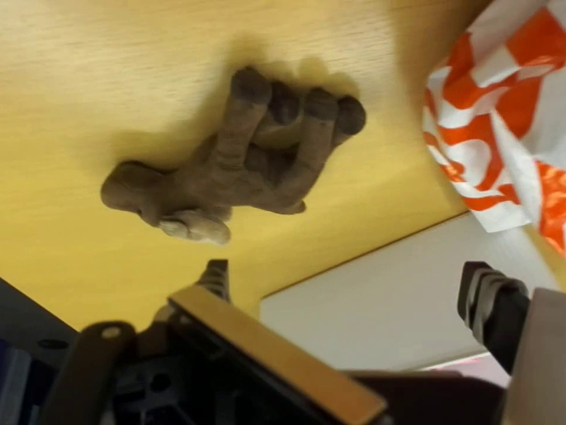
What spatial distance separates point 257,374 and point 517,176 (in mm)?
263

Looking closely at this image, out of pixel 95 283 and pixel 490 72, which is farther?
pixel 95 283

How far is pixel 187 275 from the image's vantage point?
0.588 metres

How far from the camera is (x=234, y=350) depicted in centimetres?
8.9

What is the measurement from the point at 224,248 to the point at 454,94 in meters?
0.345

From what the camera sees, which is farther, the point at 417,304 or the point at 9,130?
the point at 417,304

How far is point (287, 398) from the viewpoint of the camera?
78 mm

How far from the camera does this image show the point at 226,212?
0.429 m

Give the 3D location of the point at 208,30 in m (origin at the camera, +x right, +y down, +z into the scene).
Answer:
(-0.053, -0.129, 0.307)

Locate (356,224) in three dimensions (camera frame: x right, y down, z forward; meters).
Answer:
(0.087, 0.014, 0.517)

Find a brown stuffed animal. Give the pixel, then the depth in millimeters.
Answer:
(216,183), 363 millimeters

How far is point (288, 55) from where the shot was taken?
329mm

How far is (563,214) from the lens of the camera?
29.0cm

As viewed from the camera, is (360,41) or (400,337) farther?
(400,337)

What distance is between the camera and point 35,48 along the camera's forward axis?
0.305m

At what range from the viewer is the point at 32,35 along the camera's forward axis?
0.972 ft

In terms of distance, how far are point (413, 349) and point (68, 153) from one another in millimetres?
402

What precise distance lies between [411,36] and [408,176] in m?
0.163
